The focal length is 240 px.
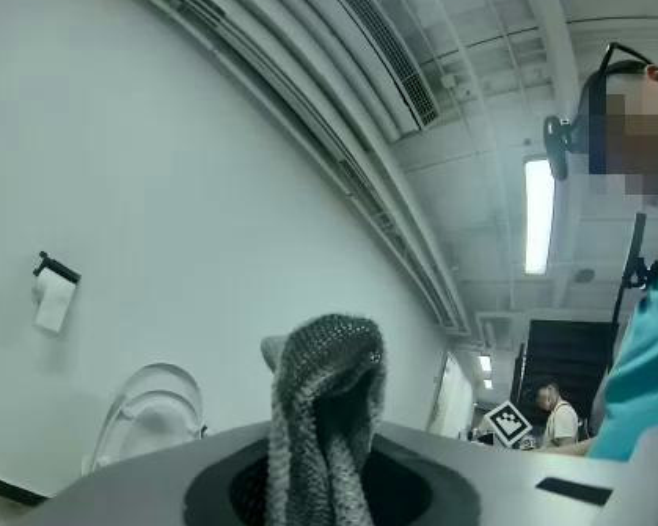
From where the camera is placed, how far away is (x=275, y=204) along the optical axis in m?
1.45

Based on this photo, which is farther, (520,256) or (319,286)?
(520,256)

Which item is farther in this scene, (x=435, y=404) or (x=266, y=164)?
(x=435, y=404)

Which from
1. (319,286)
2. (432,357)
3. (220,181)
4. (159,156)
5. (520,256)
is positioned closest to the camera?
(159,156)

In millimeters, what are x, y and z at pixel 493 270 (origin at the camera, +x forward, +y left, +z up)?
(2433, -1888, -42)

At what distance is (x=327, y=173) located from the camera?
6.031 feet

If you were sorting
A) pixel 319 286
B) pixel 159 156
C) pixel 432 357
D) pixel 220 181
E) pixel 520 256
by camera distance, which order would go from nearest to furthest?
pixel 159 156 < pixel 220 181 < pixel 319 286 < pixel 520 256 < pixel 432 357

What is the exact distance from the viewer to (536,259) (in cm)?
163.9

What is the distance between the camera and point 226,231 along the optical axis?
47.11 inches

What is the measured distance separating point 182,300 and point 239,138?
3.184ft

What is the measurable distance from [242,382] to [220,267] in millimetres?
639

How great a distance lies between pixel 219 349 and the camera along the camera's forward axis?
108.3 cm

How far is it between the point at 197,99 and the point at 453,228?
7.629 feet

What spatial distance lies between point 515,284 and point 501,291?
10.97 inches

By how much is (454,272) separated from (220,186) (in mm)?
2688

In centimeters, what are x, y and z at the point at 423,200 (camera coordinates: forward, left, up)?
(213.5, -87.0, 59.7)

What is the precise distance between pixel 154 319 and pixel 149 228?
41.0 centimetres

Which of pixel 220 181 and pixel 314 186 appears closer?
pixel 220 181

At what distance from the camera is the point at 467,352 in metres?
3.99

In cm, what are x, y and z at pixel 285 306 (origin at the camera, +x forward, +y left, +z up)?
(142.1, 27.1, -26.9)

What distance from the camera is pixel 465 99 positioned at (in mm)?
1306

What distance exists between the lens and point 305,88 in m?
1.26

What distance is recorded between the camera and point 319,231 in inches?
67.51
